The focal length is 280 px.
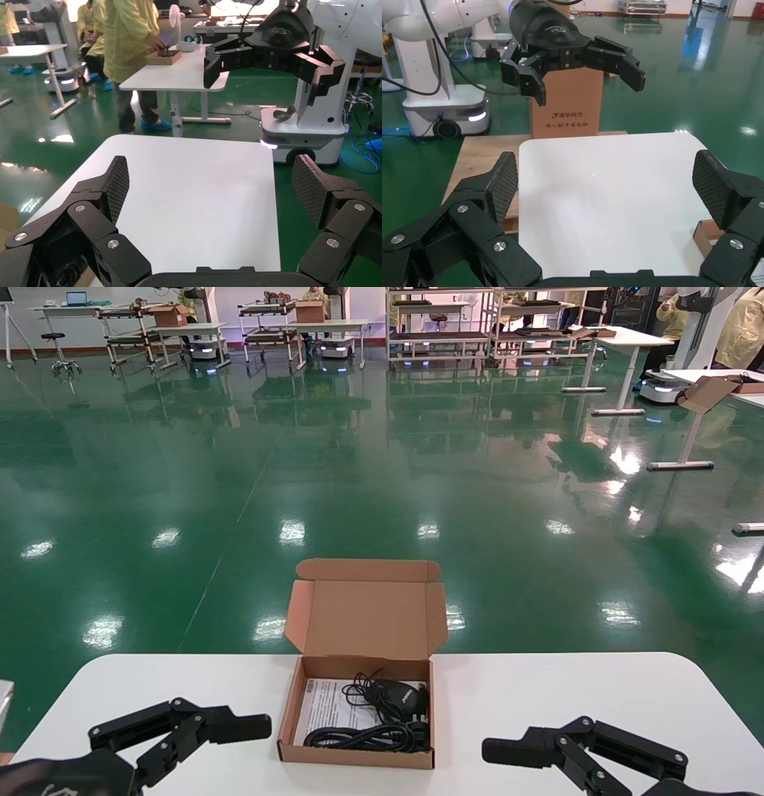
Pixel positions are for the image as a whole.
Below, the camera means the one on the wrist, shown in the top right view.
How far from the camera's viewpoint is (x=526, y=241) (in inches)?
23.33

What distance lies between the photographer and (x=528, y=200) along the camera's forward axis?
0.70m

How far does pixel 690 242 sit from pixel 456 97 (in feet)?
7.09

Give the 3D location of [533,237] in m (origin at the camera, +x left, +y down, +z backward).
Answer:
(0.082, 0.198, -0.600)

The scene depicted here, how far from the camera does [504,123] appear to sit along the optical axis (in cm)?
253.5

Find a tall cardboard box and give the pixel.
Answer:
(566, 102)

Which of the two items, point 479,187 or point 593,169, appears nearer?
point 479,187

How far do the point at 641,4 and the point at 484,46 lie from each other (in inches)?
134.90

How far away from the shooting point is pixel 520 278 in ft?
0.23

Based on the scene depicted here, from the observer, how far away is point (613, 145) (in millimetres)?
890

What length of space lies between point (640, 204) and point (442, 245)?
61.8 centimetres

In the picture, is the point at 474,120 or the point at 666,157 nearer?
the point at 666,157

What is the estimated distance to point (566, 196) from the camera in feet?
2.30

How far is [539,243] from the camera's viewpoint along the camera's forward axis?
23.12 inches

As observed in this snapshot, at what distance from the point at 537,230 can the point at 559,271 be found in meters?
0.11

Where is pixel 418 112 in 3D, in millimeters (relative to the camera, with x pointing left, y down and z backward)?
(1161, -228, -2180)

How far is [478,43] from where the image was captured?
380.6 cm

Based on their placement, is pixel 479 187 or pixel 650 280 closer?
pixel 650 280
